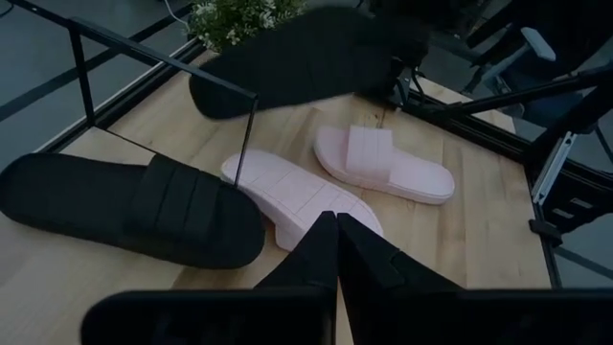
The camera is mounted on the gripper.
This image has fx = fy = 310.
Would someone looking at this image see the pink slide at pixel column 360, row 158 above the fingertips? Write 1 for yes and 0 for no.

1

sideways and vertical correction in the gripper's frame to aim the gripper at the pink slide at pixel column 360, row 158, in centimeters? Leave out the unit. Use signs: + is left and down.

-7.0, 8.6

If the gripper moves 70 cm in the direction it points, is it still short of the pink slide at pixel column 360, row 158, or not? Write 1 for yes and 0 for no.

0

